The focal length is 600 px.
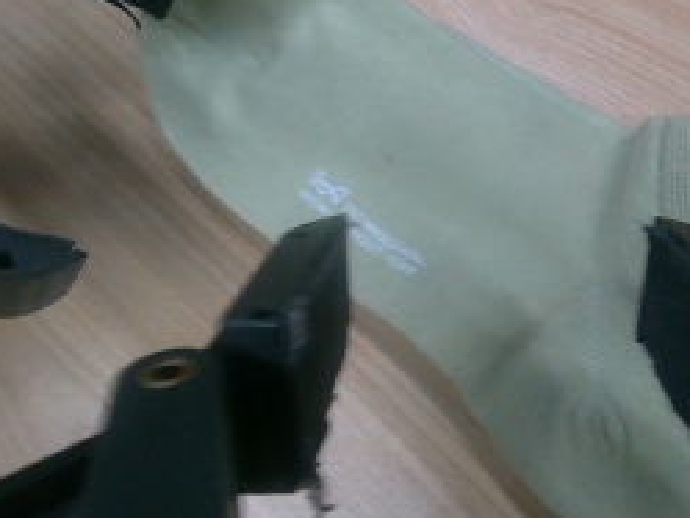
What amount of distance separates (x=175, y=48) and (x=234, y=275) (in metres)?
0.08

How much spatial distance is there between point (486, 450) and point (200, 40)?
5.76 inches

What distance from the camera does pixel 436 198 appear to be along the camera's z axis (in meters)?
0.16

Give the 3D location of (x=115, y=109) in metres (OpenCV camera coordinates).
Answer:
(-0.073, -0.049, 0.206)

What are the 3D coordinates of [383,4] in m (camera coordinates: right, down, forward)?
(0.012, -0.080, 0.185)

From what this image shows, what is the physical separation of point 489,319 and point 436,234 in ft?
0.09

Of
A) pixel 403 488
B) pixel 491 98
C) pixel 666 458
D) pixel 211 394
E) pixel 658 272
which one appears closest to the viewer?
pixel 211 394

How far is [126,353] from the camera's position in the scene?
0.572 ft

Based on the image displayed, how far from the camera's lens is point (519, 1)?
7.08 inches

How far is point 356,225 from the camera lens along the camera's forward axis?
16.3 cm

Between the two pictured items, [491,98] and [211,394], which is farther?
[491,98]

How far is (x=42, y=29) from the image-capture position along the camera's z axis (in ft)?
0.74

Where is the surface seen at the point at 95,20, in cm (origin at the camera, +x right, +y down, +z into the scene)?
(-8.6, -8.3, 22.2)

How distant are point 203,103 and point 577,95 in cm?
11.2

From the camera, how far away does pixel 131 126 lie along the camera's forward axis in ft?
0.66

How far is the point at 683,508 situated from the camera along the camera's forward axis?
11.9 cm

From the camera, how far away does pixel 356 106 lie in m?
0.18

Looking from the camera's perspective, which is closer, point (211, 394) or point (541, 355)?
point (211, 394)

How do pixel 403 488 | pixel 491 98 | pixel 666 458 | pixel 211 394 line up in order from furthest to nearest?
pixel 491 98, pixel 403 488, pixel 666 458, pixel 211 394

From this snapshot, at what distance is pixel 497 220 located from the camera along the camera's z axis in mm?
152

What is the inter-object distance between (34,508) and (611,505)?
10.8 centimetres

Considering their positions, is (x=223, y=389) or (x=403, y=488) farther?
(x=403, y=488)

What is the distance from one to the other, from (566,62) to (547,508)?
0.12m
